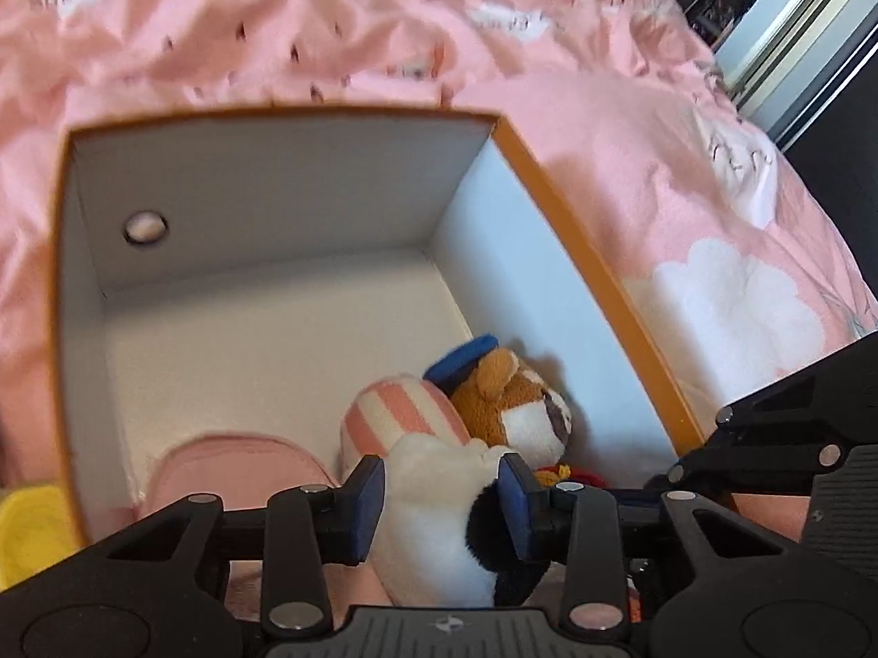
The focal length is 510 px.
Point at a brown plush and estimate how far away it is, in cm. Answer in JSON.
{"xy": [505, 405], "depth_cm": 22.3}
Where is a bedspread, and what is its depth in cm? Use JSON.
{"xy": [755, 287], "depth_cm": 26.2}
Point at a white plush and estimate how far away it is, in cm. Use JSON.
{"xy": [420, 557], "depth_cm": 16.4}
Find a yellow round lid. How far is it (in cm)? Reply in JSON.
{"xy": [29, 538], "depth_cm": 12.5}
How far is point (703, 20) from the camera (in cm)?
332.5
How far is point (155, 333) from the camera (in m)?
0.238
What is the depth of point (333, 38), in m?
0.390
